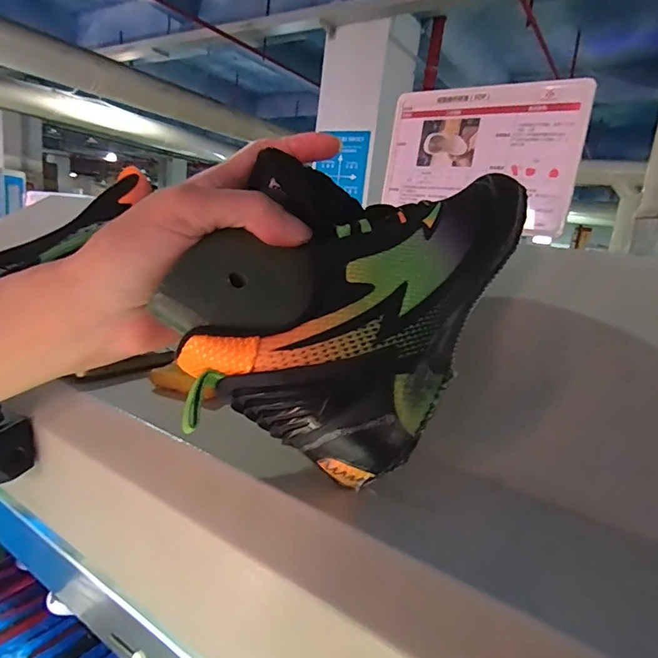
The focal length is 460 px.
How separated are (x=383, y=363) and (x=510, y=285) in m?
0.20

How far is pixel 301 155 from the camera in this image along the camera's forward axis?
0.854 feet

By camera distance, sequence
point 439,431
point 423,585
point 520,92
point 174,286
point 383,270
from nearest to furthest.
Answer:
point 423,585
point 174,286
point 383,270
point 439,431
point 520,92

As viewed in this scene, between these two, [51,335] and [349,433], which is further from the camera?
[51,335]

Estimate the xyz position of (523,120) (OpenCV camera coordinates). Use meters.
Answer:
(0.281, -0.301, 0.671)

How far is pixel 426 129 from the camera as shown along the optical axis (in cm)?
75.5

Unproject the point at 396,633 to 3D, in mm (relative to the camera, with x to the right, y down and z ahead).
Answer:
(24, 106, 161)

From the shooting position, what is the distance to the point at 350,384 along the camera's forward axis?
0.18m

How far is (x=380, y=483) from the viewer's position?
8.55 inches

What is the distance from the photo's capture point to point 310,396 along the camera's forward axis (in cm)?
18.2

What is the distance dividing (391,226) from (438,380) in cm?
8.7

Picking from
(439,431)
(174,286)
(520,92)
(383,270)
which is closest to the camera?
(174,286)

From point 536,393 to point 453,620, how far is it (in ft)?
0.50

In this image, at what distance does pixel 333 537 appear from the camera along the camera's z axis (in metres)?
0.18

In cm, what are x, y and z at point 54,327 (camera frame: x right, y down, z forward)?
(-12.1, -0.1, 20.6)

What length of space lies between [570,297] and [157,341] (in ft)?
0.91

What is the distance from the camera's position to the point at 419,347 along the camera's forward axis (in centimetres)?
20.0

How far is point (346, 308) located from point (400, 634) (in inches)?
4.78

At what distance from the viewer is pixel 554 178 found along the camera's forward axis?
0.65 metres

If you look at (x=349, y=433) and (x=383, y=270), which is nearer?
(x=349, y=433)

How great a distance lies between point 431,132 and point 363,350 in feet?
2.18

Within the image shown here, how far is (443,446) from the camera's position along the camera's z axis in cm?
24.6

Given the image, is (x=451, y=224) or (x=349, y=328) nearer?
(x=349, y=328)
